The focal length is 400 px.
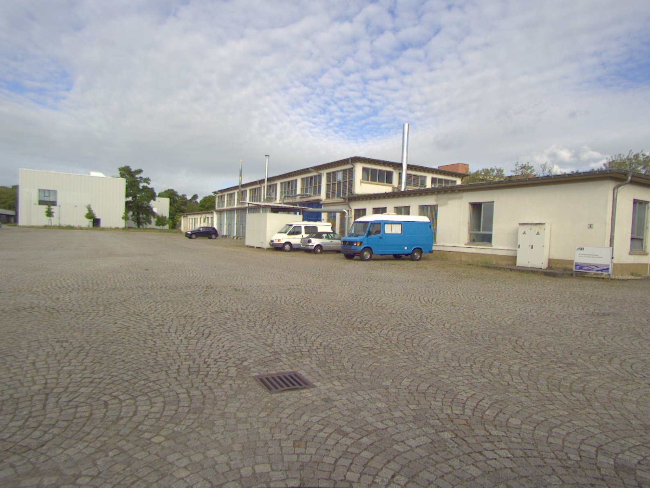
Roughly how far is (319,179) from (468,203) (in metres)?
17.2

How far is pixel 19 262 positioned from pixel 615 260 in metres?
22.8

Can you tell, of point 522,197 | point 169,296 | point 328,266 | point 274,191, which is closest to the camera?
point 169,296

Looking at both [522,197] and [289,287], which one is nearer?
[289,287]

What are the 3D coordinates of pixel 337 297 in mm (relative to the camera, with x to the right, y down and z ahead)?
(288, 1169, 9171)

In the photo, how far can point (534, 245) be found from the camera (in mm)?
19287

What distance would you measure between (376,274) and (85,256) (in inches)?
412

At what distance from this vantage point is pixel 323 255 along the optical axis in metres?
21.0

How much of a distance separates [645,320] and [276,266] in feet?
32.4

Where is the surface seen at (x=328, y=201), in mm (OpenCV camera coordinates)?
(313, -3717, 36491)

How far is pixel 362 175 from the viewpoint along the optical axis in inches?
1340

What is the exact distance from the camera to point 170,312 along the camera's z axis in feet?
21.9

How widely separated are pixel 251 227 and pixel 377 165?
11779mm

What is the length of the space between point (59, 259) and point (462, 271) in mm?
14480

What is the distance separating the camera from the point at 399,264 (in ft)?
56.0

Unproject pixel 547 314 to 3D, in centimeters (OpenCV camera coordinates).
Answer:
(454, 138, 839)

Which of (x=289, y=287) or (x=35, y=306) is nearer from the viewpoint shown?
(x=35, y=306)

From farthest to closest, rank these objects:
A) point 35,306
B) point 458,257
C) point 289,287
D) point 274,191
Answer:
1. point 274,191
2. point 458,257
3. point 289,287
4. point 35,306

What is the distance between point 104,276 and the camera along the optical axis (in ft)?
31.7

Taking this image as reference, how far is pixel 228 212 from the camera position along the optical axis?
201ft

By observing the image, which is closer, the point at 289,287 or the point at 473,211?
the point at 289,287

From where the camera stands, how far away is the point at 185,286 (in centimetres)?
924

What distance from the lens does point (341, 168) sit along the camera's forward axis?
34820 mm
